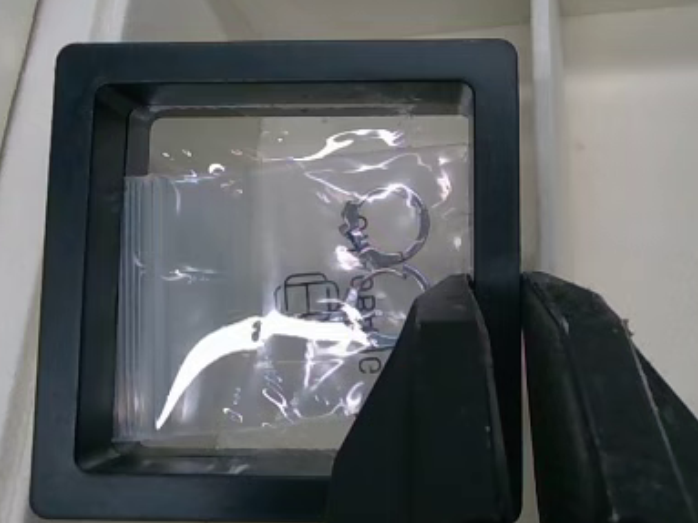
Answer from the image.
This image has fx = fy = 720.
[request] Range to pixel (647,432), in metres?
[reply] Pixel (647,432) sits about 0.064 metres away.
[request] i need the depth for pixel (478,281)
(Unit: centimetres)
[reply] Looks like 9.8 centimetres.
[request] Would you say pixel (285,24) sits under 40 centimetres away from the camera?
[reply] Yes
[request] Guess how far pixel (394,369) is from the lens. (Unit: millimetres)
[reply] Maybe 77 millimetres.
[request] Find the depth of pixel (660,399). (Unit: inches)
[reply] 2.6 inches or so.
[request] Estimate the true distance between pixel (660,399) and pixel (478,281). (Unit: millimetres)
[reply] They're about 35 millimetres apart.
